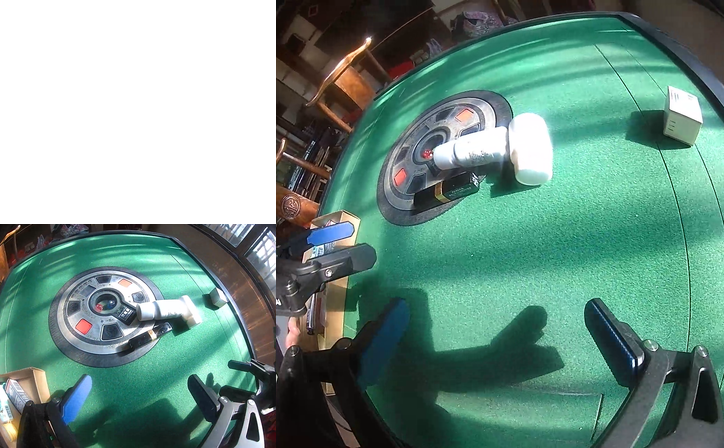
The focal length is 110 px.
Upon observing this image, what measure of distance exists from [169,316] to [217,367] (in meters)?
0.156

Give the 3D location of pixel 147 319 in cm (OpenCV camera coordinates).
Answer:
(1.5, -2.7, 18.1)

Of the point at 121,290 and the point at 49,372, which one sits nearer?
the point at 49,372

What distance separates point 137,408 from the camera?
0.474 ft

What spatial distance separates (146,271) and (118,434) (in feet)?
1.130

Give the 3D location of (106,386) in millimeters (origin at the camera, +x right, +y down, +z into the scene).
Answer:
(-46, 72, 149)

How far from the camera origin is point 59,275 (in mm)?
205

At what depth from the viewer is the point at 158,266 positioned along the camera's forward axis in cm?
27.8

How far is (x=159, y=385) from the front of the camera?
16.4 cm

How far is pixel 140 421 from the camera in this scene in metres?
0.137

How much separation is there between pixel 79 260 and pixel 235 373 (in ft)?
1.708

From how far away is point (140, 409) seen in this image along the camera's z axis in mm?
144

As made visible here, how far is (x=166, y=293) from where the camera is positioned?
0.780 ft

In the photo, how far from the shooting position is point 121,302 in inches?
8.01

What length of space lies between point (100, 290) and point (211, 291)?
30.5 centimetres

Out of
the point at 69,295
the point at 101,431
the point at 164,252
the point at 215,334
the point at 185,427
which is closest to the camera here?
the point at 101,431

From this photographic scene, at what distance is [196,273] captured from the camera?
1.046ft

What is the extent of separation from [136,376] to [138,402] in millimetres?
41

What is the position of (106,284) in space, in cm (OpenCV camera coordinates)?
(-6.6, -10.8, 21.3)

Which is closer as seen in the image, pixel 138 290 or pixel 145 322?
pixel 145 322

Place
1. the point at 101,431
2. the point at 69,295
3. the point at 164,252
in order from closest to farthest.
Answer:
the point at 101,431, the point at 69,295, the point at 164,252

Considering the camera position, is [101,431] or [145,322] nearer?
[101,431]

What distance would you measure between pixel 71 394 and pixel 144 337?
0.406 ft
